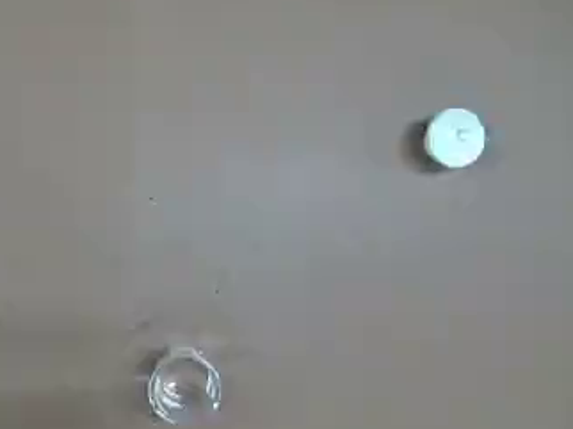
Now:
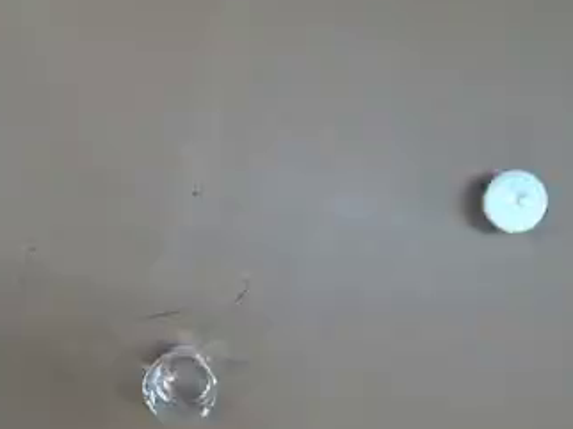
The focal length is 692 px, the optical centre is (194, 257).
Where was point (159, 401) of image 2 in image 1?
[167, 407]
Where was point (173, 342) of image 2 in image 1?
[164, 348]
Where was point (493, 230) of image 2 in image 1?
[440, 169]
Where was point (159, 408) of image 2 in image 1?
[169, 413]
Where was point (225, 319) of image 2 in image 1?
[209, 314]
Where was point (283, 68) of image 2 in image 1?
[209, 59]
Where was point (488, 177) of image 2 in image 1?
[427, 120]
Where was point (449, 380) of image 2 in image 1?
[432, 320]
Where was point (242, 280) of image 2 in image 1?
[217, 272]
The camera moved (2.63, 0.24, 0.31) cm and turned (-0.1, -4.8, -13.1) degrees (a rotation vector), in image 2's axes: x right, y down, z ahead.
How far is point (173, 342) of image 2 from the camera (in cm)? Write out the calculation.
Match in image 1: (164, 348)
Lens distortion: small
With the camera's turn undone = (164, 348) rotated by (0.1, 4.8, 13.1) degrees = (202, 344)
Parallax in x = 202 − 173 = 29 px
Pixels from centre = 202 − 194 = 8 px
Depth = (focal length × move right − pixels from centre × move ahead) ÷ parallax = (692 × 2.63 − 8 × 0.31) ÷ 29 = (1819.96 − 2.48) ÷ 29 = 1817.48 ÷ 29 = 62.7 cm
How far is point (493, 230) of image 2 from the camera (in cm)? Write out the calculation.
Match in image 1: (440, 169)
Lens distortion: small
With the camera's turn undone = (440, 169) rotated by (0.1, 4.8, 13.1) degrees = (521, 232)
Parallax in x = 521 − 493 = 28 px
Pixels from centre = 521 − 194 = 327 px
Depth = (focal length × move right − pixels from centre × move ahead) ÷ parallax = (692 × 2.63 − 327 × 0.31) ÷ 28 = (1819.96 − 101.37) ÷ 28 = 1718.59 ÷ 28 = 61.4 cm
